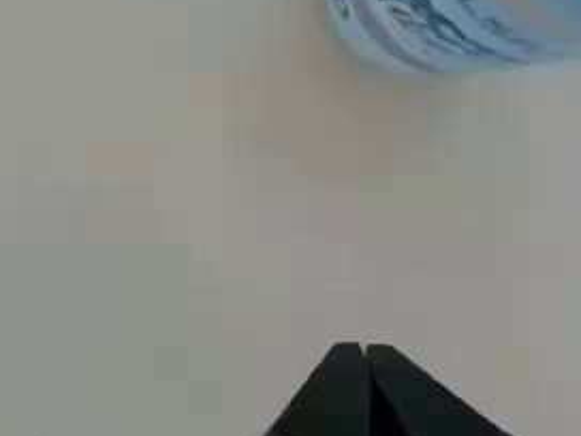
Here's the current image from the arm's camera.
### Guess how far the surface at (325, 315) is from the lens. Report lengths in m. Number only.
0.22

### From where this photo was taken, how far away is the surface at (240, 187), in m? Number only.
0.21

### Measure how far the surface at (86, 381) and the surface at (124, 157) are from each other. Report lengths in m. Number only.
0.07

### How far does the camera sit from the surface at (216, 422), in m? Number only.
0.22

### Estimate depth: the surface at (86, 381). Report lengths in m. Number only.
0.21

